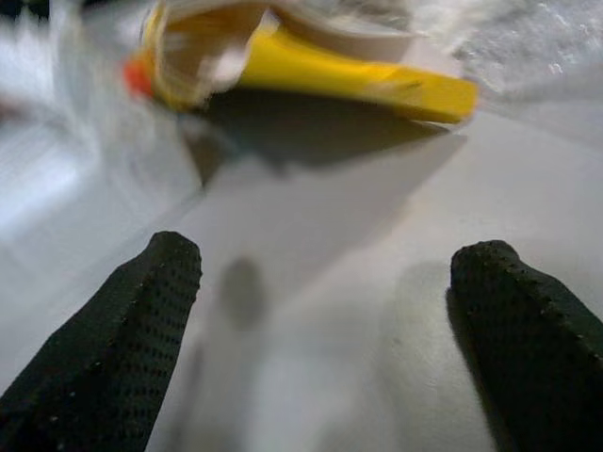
**Question:** What is the direct line distance between the surface at 268,432 and the surface at 366,439 (cm)? No need to be exact. Spell it out.
**Answer:** Two centimetres.

**Question:** Kindly provide the distance between the surface at 127,231 and the surface at 568,125. Use cm. No need to be exact. Spell it out.
**Answer:** Sixteen centimetres.

**Question:** Give an estimate of the distance between the surface at 555,255 and the surface at 424,24. Use cm. No need to be exact. Spell it out.
**Answer:** Twelve centimetres.

